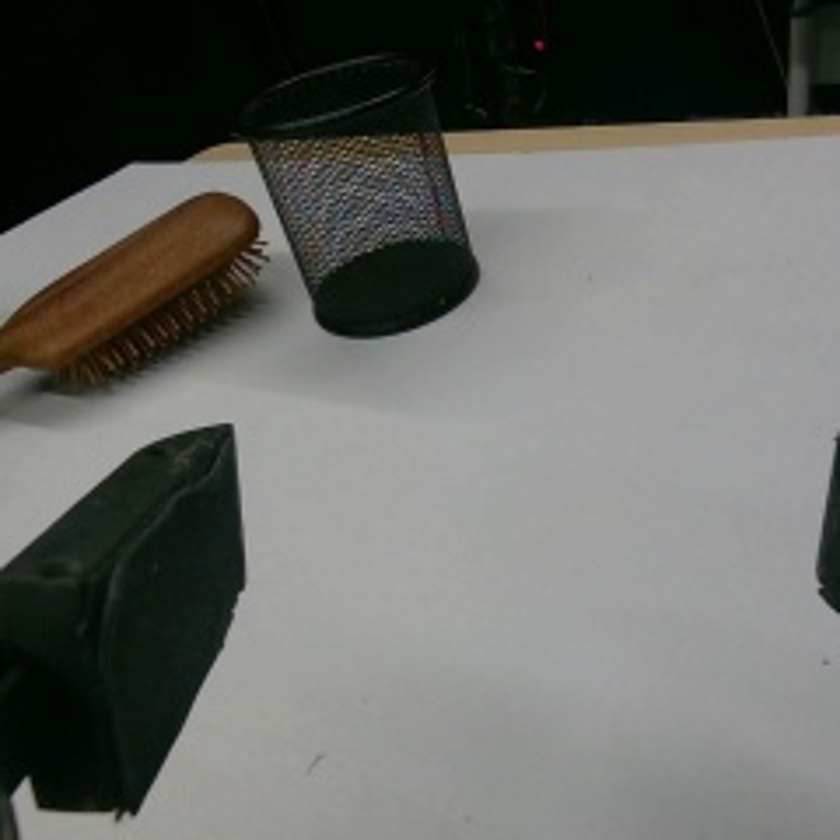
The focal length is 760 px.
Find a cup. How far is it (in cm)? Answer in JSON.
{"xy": [337, 131], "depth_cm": 28.6}
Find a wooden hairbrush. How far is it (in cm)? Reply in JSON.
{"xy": [169, 278], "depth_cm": 35.2}
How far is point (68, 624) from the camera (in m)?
0.061
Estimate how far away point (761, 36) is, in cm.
158.7
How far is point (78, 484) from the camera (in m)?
0.306
